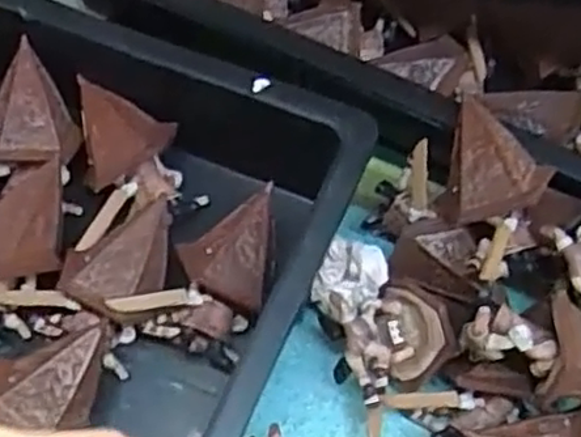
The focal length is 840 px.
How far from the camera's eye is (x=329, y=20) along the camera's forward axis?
569 millimetres

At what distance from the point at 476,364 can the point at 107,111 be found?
0.268 m

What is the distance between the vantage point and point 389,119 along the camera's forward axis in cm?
50.6

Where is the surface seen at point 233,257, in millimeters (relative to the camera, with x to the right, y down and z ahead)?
(-32, 22, 467)

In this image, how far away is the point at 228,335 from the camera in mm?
481

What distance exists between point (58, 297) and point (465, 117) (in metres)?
0.254

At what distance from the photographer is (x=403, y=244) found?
1.579 feet

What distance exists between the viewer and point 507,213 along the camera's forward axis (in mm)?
452

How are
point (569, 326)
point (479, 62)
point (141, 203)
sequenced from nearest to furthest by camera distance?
point (569, 326) < point (141, 203) < point (479, 62)

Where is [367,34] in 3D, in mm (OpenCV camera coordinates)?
(54, -128, 590)

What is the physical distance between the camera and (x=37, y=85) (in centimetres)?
51.3

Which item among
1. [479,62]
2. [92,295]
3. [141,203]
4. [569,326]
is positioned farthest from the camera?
[479,62]

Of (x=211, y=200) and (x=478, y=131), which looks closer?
(x=478, y=131)

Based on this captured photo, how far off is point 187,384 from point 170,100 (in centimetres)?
17.5

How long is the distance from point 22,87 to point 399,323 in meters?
0.266

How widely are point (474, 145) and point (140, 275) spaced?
0.200 metres

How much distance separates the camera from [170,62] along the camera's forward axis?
492 millimetres

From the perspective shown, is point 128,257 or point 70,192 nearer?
point 128,257

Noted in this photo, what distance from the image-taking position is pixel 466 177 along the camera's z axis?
0.460 metres

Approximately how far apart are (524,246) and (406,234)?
0.066m

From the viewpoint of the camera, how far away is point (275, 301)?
42.8 centimetres

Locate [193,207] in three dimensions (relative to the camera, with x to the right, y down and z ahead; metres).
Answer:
(-0.062, -0.007, 0.531)

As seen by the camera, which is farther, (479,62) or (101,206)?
(479,62)
